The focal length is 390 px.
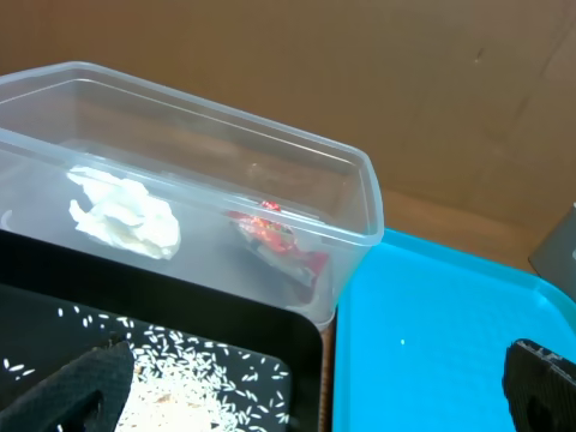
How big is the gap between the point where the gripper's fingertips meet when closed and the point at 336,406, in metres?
0.189

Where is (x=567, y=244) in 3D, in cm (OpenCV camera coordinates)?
(37.7, 3.8, 49.3)

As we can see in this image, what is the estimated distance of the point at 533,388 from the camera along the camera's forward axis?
7.9cm

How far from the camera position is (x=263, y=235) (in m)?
0.272

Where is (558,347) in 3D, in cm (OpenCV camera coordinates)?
(28.7, 14.0, 38.7)

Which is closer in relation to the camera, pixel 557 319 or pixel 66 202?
pixel 66 202

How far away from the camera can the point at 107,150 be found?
1.453 ft

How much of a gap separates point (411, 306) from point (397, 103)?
0.314 metres

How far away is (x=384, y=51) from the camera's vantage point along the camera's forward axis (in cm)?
52.6

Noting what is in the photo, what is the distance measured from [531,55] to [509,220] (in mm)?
272

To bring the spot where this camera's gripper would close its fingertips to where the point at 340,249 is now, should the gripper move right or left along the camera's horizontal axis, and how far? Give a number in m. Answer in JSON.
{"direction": "right", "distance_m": 0.030}

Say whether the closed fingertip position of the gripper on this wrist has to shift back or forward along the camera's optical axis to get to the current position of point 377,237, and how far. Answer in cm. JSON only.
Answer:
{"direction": "forward", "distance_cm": 17.7}

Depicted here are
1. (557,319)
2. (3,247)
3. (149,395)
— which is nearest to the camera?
(149,395)

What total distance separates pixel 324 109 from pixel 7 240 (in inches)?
16.65

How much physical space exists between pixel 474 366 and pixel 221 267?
0.240 metres

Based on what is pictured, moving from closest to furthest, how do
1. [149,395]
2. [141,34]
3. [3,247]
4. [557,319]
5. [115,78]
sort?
[149,395], [3,247], [115,78], [557,319], [141,34]

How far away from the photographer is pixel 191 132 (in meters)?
0.427

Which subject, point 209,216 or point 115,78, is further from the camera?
point 115,78

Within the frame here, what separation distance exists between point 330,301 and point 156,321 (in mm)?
130

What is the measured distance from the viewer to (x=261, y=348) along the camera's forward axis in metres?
0.288

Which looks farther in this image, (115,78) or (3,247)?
(115,78)

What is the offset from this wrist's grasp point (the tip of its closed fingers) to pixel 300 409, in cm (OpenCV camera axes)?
(0.1, 8.9, 15.2)

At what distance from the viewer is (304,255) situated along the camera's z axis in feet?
0.914

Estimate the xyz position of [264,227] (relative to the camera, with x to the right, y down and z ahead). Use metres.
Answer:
(-0.015, 0.008, 0.268)

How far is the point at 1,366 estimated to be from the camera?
0.781 feet

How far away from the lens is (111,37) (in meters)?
0.554

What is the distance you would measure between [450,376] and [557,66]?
46.6 centimetres
